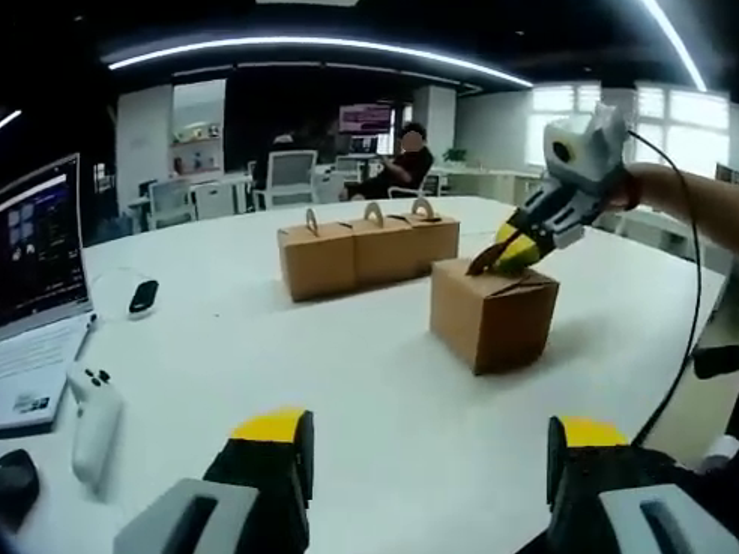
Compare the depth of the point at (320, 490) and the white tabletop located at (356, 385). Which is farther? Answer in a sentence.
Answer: Comparing how far the point at (320, 490) and the white tabletop located at (356, 385) are from the camera, the farther is the white tabletop located at (356, 385).
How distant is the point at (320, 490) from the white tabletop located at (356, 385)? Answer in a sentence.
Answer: A string stretched from the white tabletop located at (356, 385) to the point at (320, 490) would measure 0.11 m.
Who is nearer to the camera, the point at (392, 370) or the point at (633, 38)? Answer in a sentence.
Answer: Weighing the point at (392, 370) against the point at (633, 38) for camera distance, the nearer is the point at (392, 370).
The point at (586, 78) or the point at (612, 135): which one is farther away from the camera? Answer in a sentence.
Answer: Comparing how far the point at (586, 78) and the point at (612, 135) are from the camera, the farther is the point at (586, 78).
